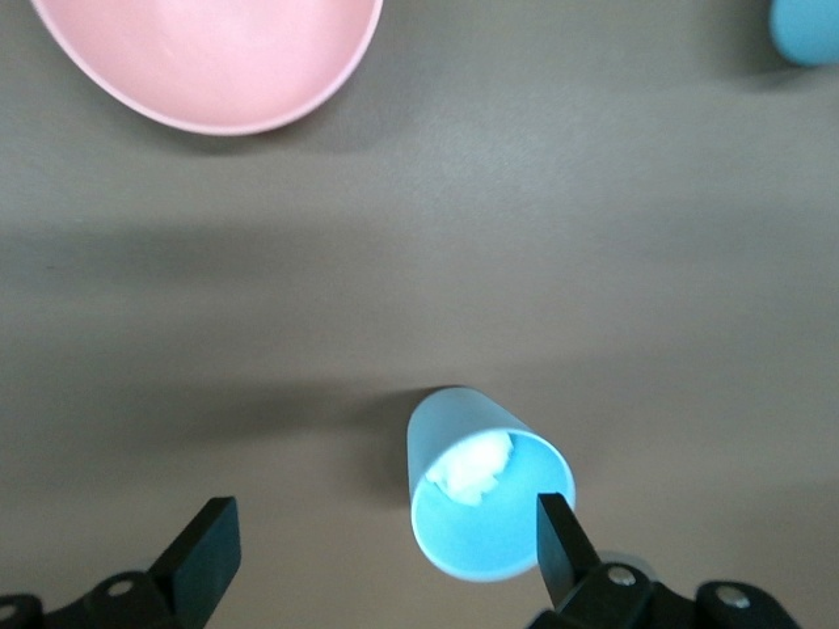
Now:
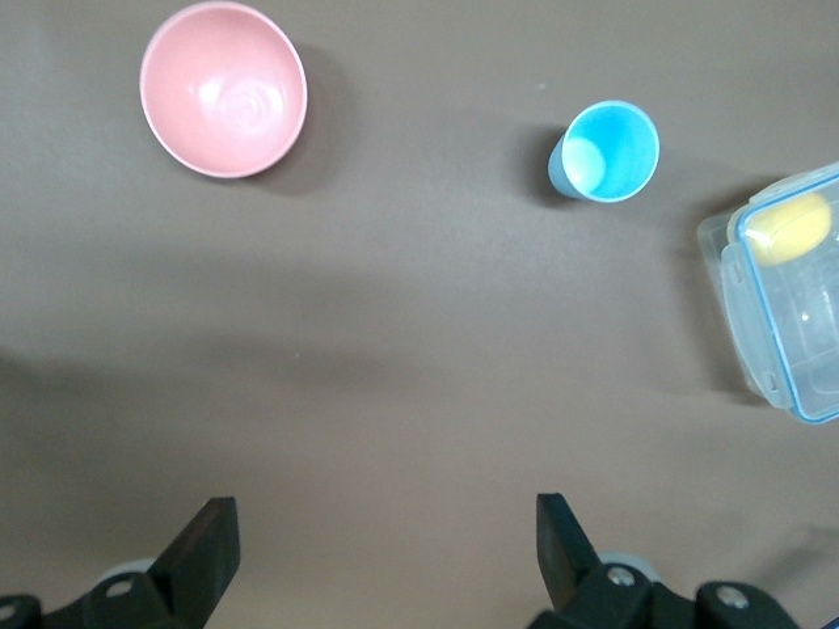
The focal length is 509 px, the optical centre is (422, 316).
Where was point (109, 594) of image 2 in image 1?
on the gripper
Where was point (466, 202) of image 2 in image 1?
[644, 106]
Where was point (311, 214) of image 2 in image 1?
[392, 177]
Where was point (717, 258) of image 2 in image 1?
out of view
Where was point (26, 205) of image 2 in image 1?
out of view
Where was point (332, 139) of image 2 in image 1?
[406, 33]
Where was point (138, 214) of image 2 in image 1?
[79, 240]
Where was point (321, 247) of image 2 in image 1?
[420, 230]
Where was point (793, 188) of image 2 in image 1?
out of view
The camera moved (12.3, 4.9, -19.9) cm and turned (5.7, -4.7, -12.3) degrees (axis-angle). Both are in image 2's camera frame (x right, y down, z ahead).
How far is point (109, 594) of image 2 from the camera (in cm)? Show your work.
In image 1: it moves with the camera, so can't triangulate
Depth ≈ 10.0 cm
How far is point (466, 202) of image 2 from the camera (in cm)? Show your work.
In image 1: (644, 106)
Lens distortion: small
With the camera's turn undone = (644, 106) rotated by (-5.7, 4.7, 12.3) degrees = (723, 211)
Shift in x = 723 − 466 = 257 px
Pixels from centre = 723 − 422 = 301 px
Depth = (focal length × move right − pixels from centre × move ahead) ÷ shift = (509 × 12.3 − 301 × (-19.9)) ÷ 257 = (6260.7 − (-5989.9)) ÷ 257 = 12250.6 ÷ 257 = 47.7 cm
